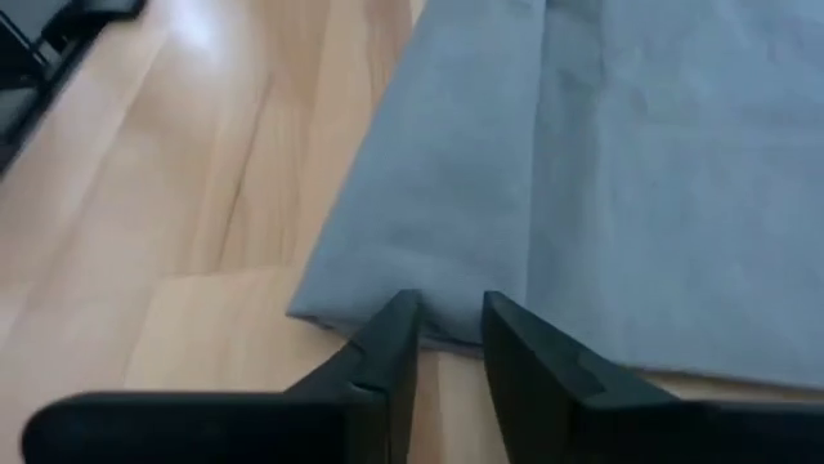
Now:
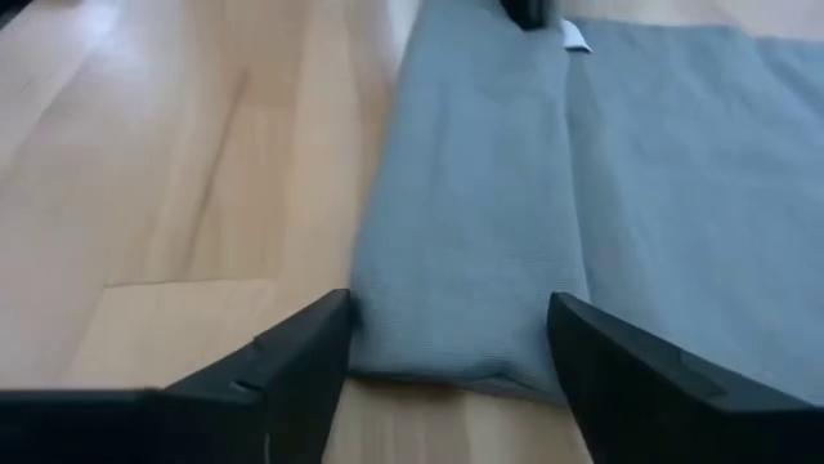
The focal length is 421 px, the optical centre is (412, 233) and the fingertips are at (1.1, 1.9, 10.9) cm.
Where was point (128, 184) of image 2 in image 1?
[177, 187]
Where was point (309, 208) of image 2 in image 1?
[319, 199]
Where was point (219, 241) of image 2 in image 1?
[245, 235]
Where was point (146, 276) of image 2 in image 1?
[189, 268]
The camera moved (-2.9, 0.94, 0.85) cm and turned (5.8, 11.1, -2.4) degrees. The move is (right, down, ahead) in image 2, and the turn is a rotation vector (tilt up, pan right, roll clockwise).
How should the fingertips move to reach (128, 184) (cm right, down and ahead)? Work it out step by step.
In image 1: (177, 187)
Lens distortion: small
Without the rotation = (177, 187) rotated by (-5.8, -11.1, 2.4) degrees = (60, 213)
Shift in x = 60 − 128 = -68 px
Pixels from centre = 60 − 412 = -352 px
Depth = (focal length × move right − pixels from centre × move ahead) ÷ shift = (421 × (-2.9) − (-352) × 0.85) ÷ (-68) = (-1220.9 − (-299.2)) ÷ (-68) = -921.7 ÷ (-68) = 13.6 cm
Right of the camera = (x − centre x) × depth ÷ focal length = (128 − 412) × 13.6 ÷ 421 = -9.2 cm
Down from the camera = (y − centre y) × depth ÷ focal length = (184 − 233) × 13.6 ÷ 421 = -1.6 cm
From the fingertips = (right, down, depth) − fingertips = (-9.2, -1.6, 13.6) − (1.1, 1.9, 10.9) = (-10.3, -3.5, 2.7) cm
If I closed now, would that point be between the fingertips? no
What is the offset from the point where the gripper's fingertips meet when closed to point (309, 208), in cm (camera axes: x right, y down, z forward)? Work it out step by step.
In image 1: (319, 199)
Lens distortion: small
Without the rotation = (319, 199) rotated by (-5.8, -11.1, 2.4) degrees = (230, 235)
Shift in x = 230 − 309 = -79 px
Pixels from centre = 230 − 412 = -182 px
Depth = (focal length × move right − pixels from centre × move ahead) ÷ shift = (421 × (-2.9) − (-182) × 0.85) ÷ (-79) = (-1220.9 − (-154.7)) ÷ (-79) = -1066.2 ÷ (-79) = 13.5 cm
Right of the camera = (x − centre x) × depth ÷ focal length = (309 − 412) × 13.5 ÷ 421 = -3.3 cm
Down from the camera = (y − centre y) × depth ÷ focal length = (208 − 233) × 13.5 ÷ 421 = -0.8 cm
From the fingertips = (right, down, depth) − fingertips = (-3.3, -0.8, 13.5) − (1.1, 1.9, 10.9) = (-4.4, -2.7, 2.6) cm
If I closed now, would that point be between the fingertips? no
